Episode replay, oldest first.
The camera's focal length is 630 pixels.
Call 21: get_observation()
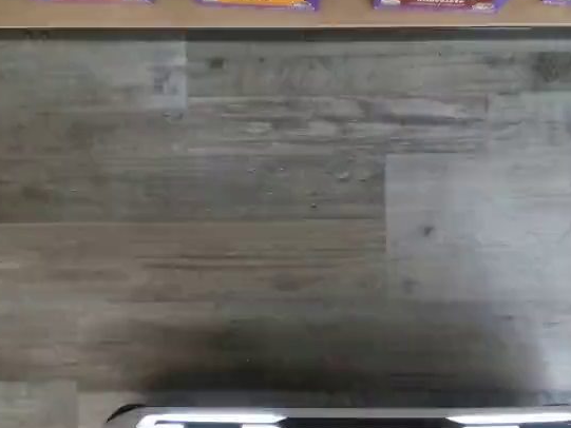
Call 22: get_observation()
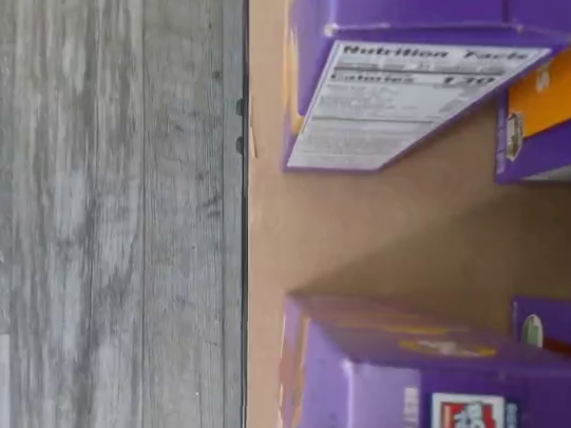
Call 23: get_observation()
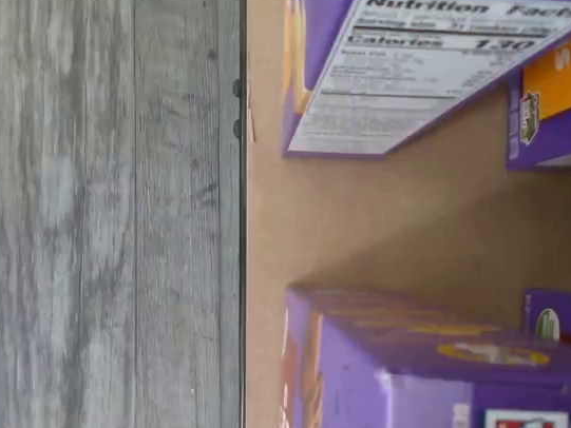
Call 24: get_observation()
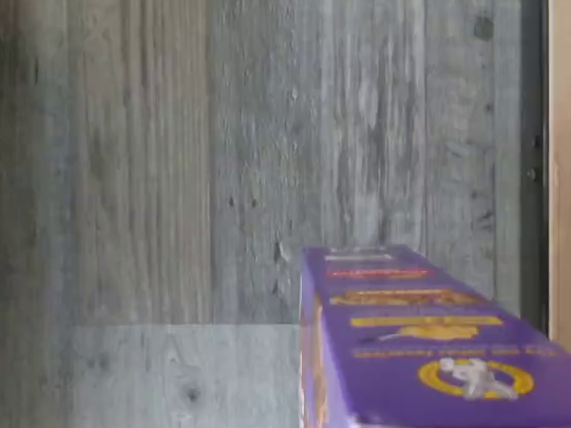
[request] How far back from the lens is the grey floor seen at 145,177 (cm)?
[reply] 46.7
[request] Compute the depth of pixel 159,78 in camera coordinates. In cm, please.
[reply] 46.8
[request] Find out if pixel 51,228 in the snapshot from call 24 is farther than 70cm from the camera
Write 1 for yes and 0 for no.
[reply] 0
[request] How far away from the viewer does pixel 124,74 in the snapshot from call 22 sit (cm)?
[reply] 38.2
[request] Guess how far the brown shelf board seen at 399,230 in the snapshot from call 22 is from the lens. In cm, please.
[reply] 31.5
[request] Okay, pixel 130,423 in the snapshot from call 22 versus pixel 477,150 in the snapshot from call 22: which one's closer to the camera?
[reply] pixel 477,150 in the snapshot from call 22
